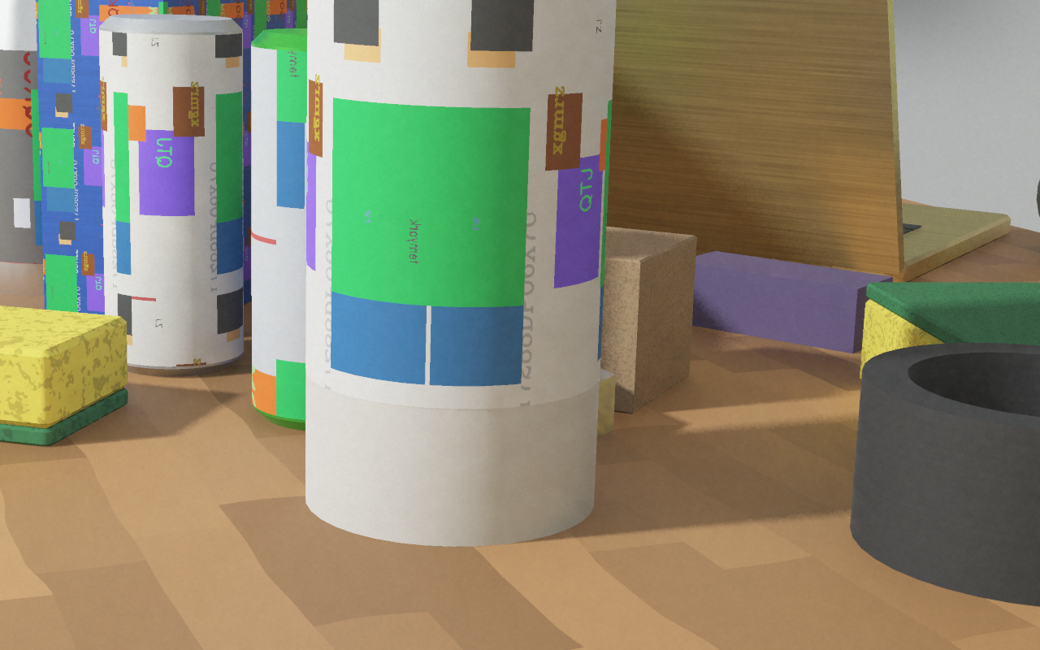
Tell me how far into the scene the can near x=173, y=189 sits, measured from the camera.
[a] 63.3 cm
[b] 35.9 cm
a
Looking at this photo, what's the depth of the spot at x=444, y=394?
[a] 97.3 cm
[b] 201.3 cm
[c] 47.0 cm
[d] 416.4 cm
c
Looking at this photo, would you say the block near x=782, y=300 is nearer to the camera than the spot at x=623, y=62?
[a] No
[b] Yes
b
